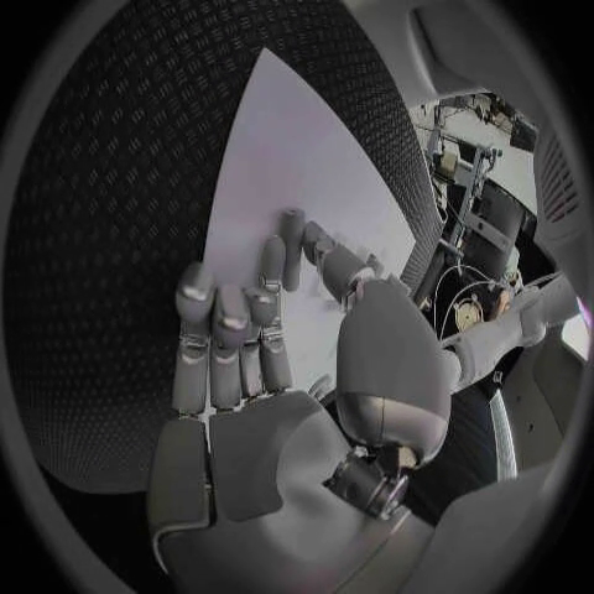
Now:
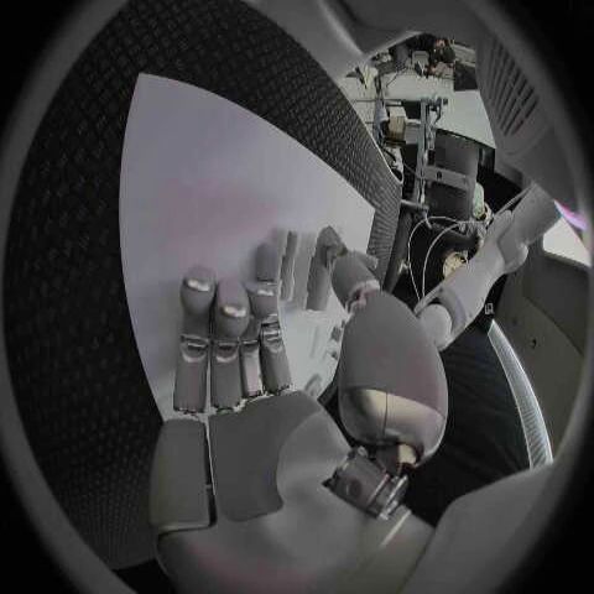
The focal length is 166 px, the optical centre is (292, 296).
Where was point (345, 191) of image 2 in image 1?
[395, 216]
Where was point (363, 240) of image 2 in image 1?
[398, 267]
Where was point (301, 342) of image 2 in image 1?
[325, 339]
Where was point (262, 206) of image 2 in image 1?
[329, 207]
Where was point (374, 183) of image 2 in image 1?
[419, 214]
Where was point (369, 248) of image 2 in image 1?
[403, 275]
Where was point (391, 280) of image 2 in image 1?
hidden
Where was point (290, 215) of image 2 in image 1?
[347, 223]
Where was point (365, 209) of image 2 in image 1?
[407, 238]
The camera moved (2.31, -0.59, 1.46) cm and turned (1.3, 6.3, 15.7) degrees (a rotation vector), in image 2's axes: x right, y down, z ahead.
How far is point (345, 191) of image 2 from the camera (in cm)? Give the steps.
In image 1: (395, 216)
Lens distortion: too large to triangulate
Estimated depth ≈ 20.5 cm
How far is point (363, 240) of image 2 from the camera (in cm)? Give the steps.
In image 1: (398, 267)
Lens distortion: too large to triangulate
Estimated depth ≈ 30.5 cm
